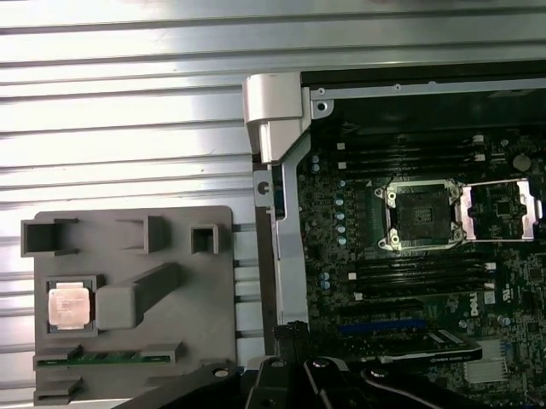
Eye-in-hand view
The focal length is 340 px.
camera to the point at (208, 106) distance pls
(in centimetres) 38.5
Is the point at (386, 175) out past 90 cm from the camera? no
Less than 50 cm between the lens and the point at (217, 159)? yes
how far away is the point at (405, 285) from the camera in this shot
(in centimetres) 36.1
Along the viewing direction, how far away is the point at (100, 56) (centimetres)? 38.4
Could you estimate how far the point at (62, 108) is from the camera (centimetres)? 38.2
